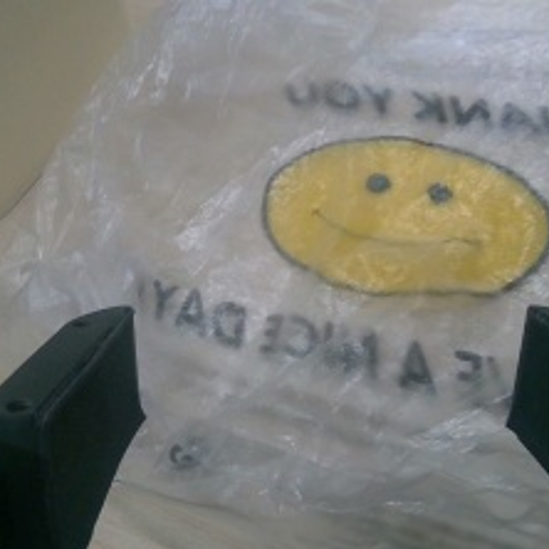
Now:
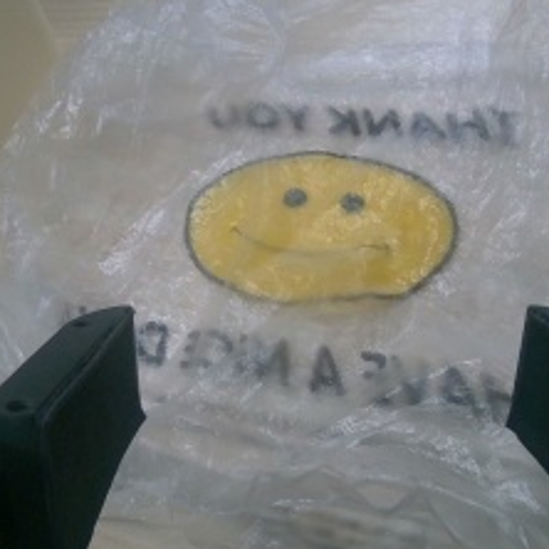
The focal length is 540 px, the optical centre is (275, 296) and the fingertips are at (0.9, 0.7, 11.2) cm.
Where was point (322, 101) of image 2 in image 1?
[410, 85]
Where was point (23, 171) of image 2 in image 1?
[109, 136]
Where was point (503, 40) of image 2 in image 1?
out of view
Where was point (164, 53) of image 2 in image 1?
[256, 21]
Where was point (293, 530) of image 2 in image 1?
[380, 529]
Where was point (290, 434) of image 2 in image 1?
[387, 431]
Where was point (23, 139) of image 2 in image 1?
[106, 102]
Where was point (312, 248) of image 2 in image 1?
[398, 238]
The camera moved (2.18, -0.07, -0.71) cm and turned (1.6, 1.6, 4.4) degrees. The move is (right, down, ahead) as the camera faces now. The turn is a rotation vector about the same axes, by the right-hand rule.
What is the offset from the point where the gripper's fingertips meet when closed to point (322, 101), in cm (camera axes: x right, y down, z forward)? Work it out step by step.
In image 1: (410, 85)
Lens distortion: small
With the camera's turn undone = (410, 85) rotated by (-1.6, -1.6, -4.4) degrees = (377, 94)
Shift in x = 377 - 322 = 55 px
Pixels from centre = 377 - 275 = 102 px
Depth = (focal length · move right - pixels from centre · move ahead) / shift = (540 · 2.18 - 102 · (-0.71)) / 55 = (1177.2 - (-72.42)) / 55 = 1249.62 / 55 = 22.7 cm
Right of the camera = (x - centre x) · depth / focal length = (322 - 275) · 22.7 / 540 = 2.0 cm
Down from the camera = (y - centre y) · depth / focal length = (101 - 296) · 22.7 / 540 = -8.2 cm
From the fingertips = (right, down, depth) - fingertips = (2.0, -8.2, 22.7) - (0.9, 0.7, 11.2) = (1.1, -8.9, 11.5) cm
Would closing now pinch that exact spot? no
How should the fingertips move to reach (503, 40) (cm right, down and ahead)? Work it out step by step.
In image 1: out of view, so can't triangulate
Depth ≈ 22.4 cm
Right of the camera = (x - centre x) · depth / focal length = (503 - 275) · 22.4 / 540 = 9.5 cm
Down from the camera = (y - centre y) · depth / focal length = (40 - 296) · 22.4 / 540 = -10.6 cm
From the fingertips = (right, down, depth) - fingertips = (9.5, -10.6, 22.4) - (0.9, 0.7, 11.2) = (8.6, -11.3, 11.2) cm
Would closing now pinch that exact spot? no
